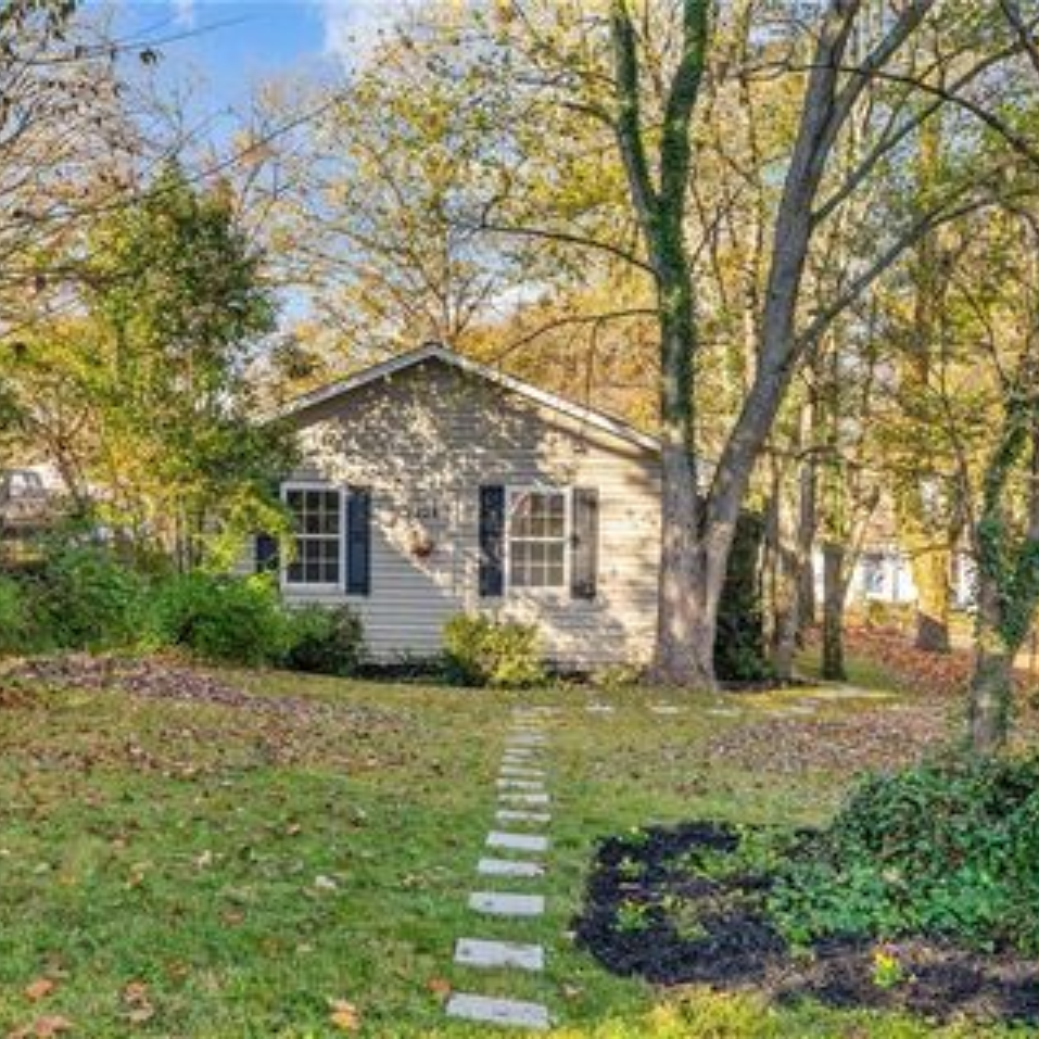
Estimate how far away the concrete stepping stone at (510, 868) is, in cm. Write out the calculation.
Edge pixels: (476, 865), (544, 870)
Real span ~ 30.7 cm
Span in pixels = sqrt((544 - 476)**2 + (870 - 865)**2) = 68 px
Focal length ~ 1100 px
Distance = focal length * real span / span in pixels = 1100 * 30.7 / 68 = 496.6 cm
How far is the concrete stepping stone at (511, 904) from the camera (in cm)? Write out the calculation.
Edge pixels: (468, 901), (544, 906)
Real span ~ 30.9 cm
Span in pixels = sqrt((544 - 468)**2 + (906 - 901)**2) = 76 px
Distance = focal length * real span / span in pixels = 1100 * 30.9 / 76 = 447.2 cm
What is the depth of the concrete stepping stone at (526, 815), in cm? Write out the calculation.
Edge pixels: (494, 814), (551, 817)
Real span ~ 30.9 cm
Span in pixels = sqrt((551 - 494)**2 + (817 - 814)**2) = 57 px
Distance = focal length * real span / span in pixels = 1100 * 30.9 / 57 = 596.3 cm
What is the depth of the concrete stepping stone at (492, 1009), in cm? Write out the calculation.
Edge pixels: (446, 1003), (551, 1019)
Real span ~ 33.0 cm
Span in pixels = sqrt((551 - 446)**2 + (1019 - 1003)**2) = 106 px
Distance = focal length * real span / span in pixels = 1100 * 33.0 / 106 = 342.5 cm
